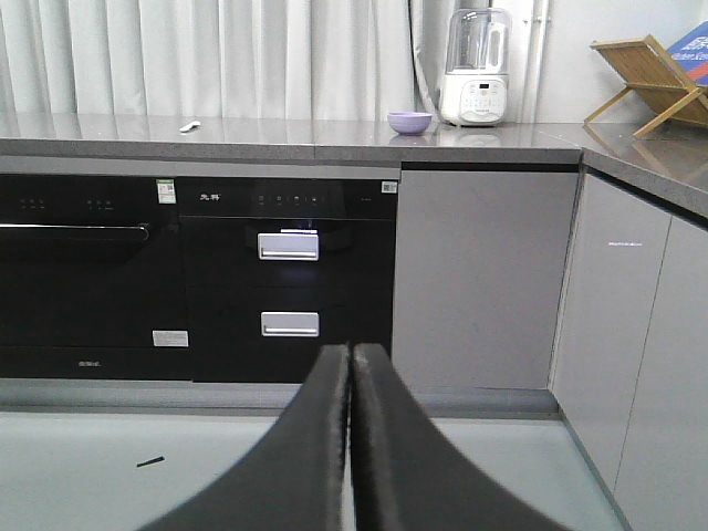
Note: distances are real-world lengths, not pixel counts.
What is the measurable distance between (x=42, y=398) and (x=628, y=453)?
1614 millimetres

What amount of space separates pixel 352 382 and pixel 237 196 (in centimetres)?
139.3

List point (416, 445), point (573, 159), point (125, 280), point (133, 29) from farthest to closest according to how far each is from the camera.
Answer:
point (133, 29) > point (125, 280) > point (573, 159) > point (416, 445)

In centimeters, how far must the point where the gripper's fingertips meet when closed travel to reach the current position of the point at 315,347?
151.3

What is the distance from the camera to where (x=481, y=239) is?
148.9cm

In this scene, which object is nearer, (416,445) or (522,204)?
(416,445)

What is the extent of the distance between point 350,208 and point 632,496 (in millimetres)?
919

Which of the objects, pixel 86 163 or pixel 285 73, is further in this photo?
pixel 285 73

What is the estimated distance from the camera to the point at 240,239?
149.1cm

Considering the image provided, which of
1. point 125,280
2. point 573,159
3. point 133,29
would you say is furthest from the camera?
point 133,29

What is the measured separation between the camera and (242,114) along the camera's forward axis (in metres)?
2.001

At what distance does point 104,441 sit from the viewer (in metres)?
1.565

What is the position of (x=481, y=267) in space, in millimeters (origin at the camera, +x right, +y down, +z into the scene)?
(358, 49, 1518)

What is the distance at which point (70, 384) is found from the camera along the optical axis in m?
1.672

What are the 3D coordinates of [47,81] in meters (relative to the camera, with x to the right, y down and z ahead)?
(-1.106, -0.614, 2.019)

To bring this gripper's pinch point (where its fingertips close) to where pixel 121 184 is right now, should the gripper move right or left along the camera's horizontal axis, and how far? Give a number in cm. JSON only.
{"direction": "left", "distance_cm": 60.0}

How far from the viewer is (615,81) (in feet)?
6.329

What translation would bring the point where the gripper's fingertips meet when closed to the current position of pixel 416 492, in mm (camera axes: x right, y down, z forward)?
(8, -1, -54)

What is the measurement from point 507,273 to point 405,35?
91.8 centimetres

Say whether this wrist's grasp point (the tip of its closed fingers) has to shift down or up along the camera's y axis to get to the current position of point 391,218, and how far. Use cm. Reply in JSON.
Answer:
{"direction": "up", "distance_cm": 11.3}

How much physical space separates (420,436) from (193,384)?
1693 millimetres

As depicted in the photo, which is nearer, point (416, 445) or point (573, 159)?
point (416, 445)

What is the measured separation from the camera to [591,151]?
1350mm

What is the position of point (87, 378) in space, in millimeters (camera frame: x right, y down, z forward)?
(-781, 383, 1647)

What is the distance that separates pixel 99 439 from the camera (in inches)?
62.01

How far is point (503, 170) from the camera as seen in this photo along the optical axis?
4.677 feet

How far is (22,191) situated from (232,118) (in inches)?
28.29
